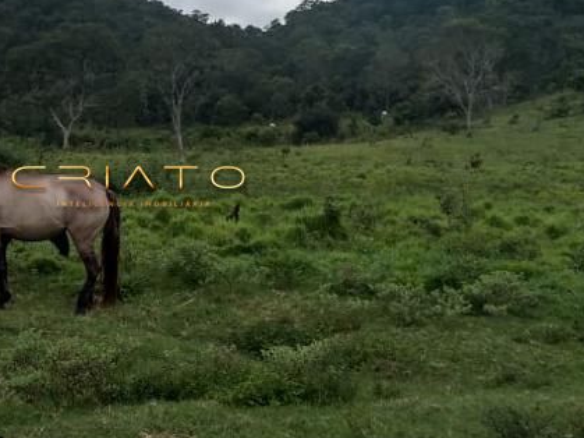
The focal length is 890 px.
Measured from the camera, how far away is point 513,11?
83.9 meters

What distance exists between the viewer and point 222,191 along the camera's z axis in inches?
897

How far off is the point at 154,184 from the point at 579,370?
16.3 m

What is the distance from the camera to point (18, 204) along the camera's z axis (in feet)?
34.9

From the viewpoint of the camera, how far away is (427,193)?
80.3ft

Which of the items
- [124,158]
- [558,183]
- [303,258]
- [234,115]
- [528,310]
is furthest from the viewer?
[234,115]

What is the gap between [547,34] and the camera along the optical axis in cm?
7449

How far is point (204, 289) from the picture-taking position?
37.7ft

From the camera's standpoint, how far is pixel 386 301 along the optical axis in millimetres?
11179

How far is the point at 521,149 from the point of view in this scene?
39936 millimetres

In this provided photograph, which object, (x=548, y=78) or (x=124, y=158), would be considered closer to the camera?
(x=124, y=158)

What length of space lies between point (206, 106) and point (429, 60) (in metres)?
15.6

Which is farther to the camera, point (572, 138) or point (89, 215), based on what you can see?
point (572, 138)

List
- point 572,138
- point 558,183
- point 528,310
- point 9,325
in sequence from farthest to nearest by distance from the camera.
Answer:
point 572,138
point 558,183
point 528,310
point 9,325

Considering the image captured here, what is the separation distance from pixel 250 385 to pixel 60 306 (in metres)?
3.86

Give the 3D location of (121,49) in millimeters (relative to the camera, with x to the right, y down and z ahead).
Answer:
(-11966, -11996, 61764)

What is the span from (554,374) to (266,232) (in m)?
7.39

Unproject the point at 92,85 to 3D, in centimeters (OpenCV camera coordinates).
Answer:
(-1341, -901, 5882)

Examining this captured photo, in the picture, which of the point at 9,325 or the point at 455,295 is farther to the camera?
the point at 455,295

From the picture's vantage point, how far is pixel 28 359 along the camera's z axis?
26.6 feet

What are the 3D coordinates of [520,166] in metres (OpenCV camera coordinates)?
(7.83, -1.88, 33.28)

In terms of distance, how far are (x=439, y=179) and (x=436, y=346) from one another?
18533mm

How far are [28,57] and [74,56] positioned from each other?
3.36m
